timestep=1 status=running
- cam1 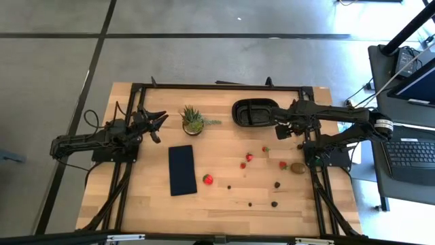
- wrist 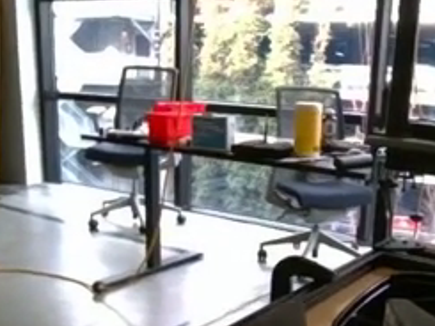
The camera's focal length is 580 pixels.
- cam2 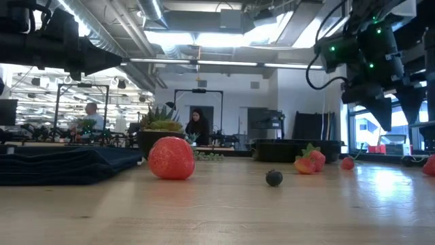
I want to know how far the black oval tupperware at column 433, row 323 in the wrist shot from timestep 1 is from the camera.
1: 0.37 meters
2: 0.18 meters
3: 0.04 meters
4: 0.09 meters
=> 4: 0.09 meters
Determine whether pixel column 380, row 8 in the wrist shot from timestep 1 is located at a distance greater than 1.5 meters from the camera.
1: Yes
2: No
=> 1: Yes
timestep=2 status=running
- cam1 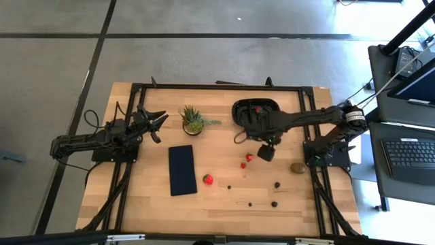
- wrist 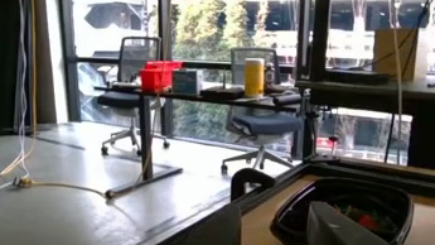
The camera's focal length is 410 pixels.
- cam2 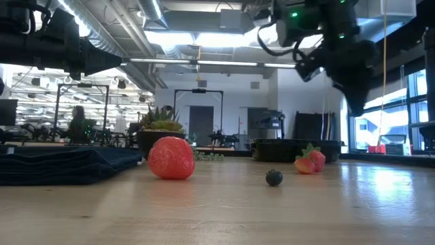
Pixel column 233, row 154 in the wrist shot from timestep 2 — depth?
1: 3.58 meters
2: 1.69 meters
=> 1: 3.58 meters
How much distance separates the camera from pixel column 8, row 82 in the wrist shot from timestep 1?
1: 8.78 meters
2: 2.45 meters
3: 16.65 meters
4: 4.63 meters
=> 4: 4.63 meters
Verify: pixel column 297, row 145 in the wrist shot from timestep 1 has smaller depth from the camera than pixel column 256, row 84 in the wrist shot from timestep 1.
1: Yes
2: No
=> 1: Yes
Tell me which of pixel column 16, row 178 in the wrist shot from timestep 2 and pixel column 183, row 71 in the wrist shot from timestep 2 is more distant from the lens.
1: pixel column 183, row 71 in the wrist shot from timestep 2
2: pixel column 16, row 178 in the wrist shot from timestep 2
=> 2: pixel column 16, row 178 in the wrist shot from timestep 2
